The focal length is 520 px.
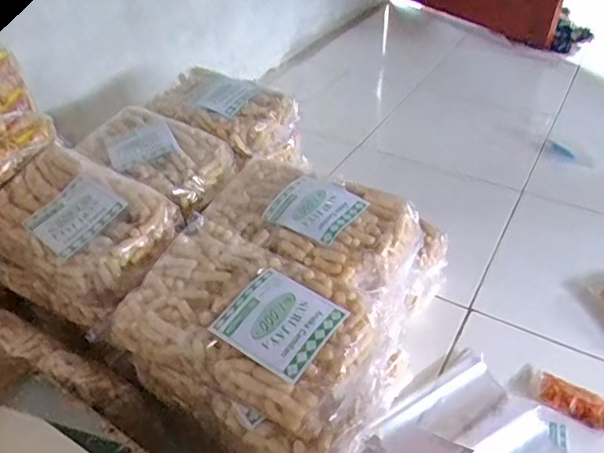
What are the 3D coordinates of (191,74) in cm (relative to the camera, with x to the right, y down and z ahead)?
(-20.2, -27.9, 95.5)

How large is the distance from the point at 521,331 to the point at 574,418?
171mm

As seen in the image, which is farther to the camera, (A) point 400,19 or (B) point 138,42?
(A) point 400,19

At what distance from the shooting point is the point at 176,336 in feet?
1.643

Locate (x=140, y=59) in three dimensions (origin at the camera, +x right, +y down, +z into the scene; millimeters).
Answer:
(-367, -380, 1184)

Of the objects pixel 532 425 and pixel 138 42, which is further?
pixel 138 42

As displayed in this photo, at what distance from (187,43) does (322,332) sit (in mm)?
1057

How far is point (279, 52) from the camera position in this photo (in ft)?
5.481

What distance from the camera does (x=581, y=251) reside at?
3.957 ft

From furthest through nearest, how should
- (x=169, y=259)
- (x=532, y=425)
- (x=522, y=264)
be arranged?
1. (x=522, y=264)
2. (x=532, y=425)
3. (x=169, y=259)

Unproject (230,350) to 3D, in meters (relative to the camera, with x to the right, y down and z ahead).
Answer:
(-0.066, 0.115, 0.482)

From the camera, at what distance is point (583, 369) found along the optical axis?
835 millimetres

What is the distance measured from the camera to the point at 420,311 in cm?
90.6

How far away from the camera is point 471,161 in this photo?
1211mm

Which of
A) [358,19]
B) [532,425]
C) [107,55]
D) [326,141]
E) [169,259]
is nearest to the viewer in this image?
[169,259]

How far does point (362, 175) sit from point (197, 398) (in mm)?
1048

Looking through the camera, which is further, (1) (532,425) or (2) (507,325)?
(2) (507,325)

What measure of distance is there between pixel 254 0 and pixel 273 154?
88.8cm

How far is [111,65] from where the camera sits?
1.118 metres

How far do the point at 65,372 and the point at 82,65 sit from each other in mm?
693

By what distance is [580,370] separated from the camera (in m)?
0.838

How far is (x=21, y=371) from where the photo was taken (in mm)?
553

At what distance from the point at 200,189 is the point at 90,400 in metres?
0.285
